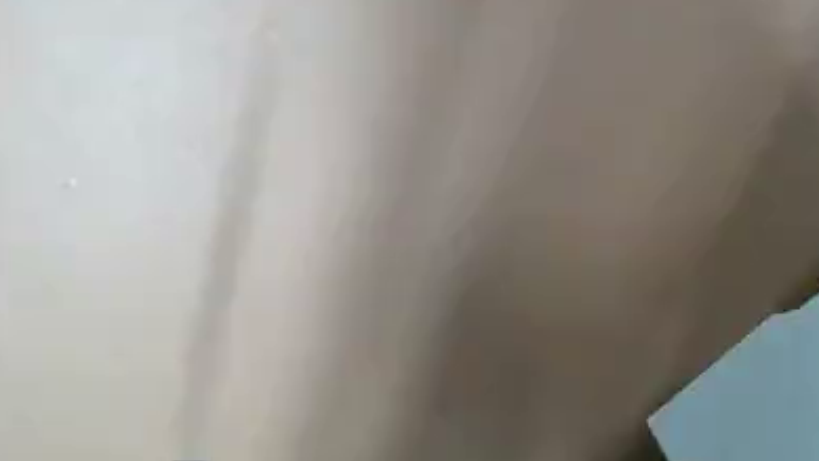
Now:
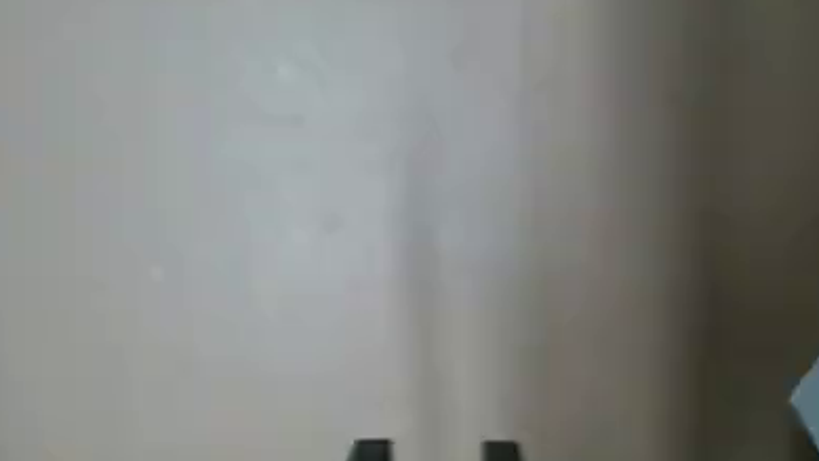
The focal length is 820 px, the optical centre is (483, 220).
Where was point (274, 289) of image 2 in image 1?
[194, 228]
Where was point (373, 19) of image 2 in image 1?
[374, 17]
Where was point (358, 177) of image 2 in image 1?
[311, 149]
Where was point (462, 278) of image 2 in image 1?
[372, 263]
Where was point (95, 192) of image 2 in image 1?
[42, 88]
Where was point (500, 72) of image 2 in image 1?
[465, 96]
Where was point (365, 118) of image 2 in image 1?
[336, 99]
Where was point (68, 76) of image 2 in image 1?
out of view
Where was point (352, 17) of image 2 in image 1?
[356, 9]
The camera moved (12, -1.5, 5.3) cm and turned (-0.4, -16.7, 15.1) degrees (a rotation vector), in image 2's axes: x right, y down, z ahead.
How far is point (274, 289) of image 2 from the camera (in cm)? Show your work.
In image 1: (194, 228)
Lens distortion: small
Corrected for the turn = (194, 228) rotated by (0.4, 16.7, -15.1) degrees = (452, 263)
Shift in x = 452 - 274 = 178 px
Pixels from centre = 452 - 483 = -31 px
Depth = (focal length · move right - pixels from centre · move ahead) / shift = (820 · 12 - (-31) · 5.3) / 178 = (9840 - (-164.3)) / 178 = 10004.3 / 178 = 56.2 cm
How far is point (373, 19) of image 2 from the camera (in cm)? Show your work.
In image 1: (374, 17)
Lens distortion: small
Corrected for the turn = (374, 17) rotated by (0.4, 16.7, -15.1) degrees = (562, 16)
Shift in x = 562 - 373 = 189 px
Pixels from centre = 562 - 483 = 79 px
Depth = (focal length · move right - pixels from centre · move ahead) / shift = (820 · 12 - 79 · 5.3) / 189 = (9840 - 418.7) / 189 = 9421.3 / 189 = 49.8 cm
